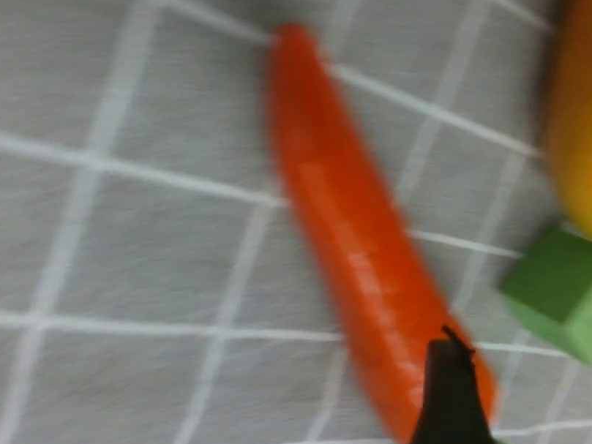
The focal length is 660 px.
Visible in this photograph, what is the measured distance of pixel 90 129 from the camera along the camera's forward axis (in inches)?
5.97

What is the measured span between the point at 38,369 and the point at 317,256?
2.88 inches

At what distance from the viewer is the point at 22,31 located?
13.9 centimetres

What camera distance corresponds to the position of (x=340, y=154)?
0.165 meters

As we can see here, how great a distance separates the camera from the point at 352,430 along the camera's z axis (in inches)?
8.99

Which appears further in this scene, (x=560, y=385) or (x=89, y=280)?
(x=560, y=385)

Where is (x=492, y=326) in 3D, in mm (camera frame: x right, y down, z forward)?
(77, 41, 255)

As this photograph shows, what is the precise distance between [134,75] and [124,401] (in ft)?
0.274

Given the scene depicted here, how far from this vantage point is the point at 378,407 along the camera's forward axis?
20.2cm

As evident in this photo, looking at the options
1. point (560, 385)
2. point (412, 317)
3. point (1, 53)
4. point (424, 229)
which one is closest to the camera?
point (1, 53)

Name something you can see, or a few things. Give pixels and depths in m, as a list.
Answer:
- small green cube (570, 295): 0.228 m
- long glossy orange carrot (361, 243): 0.172 m

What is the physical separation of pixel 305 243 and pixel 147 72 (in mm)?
67

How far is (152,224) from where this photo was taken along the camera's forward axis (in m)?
0.166

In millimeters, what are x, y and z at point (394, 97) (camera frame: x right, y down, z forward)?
(29, -37, 195)

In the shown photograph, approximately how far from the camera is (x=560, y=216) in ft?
0.848

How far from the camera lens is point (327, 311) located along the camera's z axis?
0.677 ft

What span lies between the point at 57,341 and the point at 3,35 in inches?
2.75

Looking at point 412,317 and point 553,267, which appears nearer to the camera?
point 412,317
